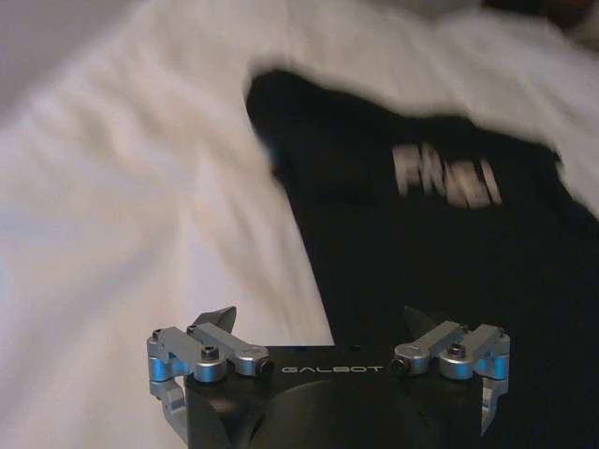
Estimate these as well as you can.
- camera to the point at 149,268 distance pls
- Looks like 24.8 centimetres.
- Tell me the depth offset from the point at 112,352 to the point at 335,284.
- by 7.5 centimetres
- How far is the point at 240,253 from where the picture was taken?
- 27.5 centimetres or so.
- Estimate depth: the point at 90,198.
- Close to 27.6 centimetres.
- Tell me how far into the scene the point at 60,307 sits, measured from the camera.
- 21.6 centimetres or so.
- From the camera, how far is the point at 60,331?
- Maybe 20.7 centimetres.
- What is the Euclidean distance between the point at 335,284 and the point at 90,198?
- Roughly 19.6 centimetres in a straight line.
- Find the real distance, not the image one, between the point at 60,307 and the point at 112,352.
- 4.4 centimetres
